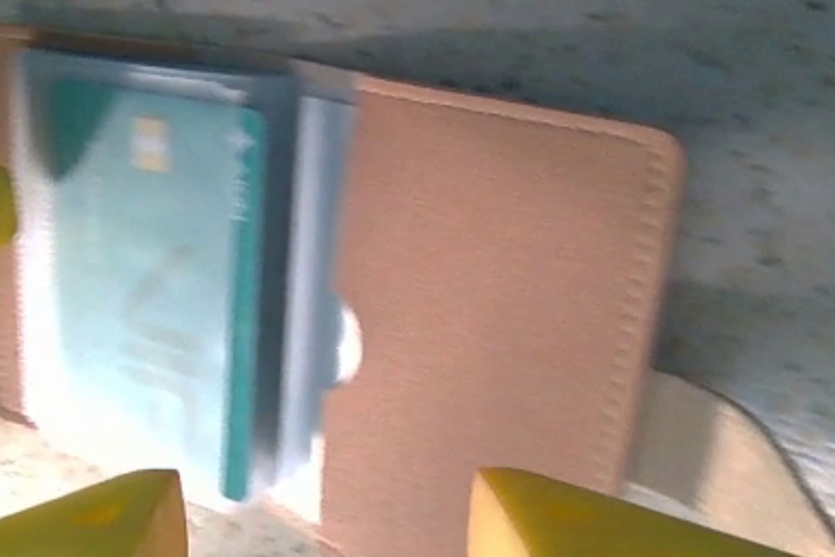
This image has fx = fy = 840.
distance, fingertips to the card at [150, 279] (cm):
10
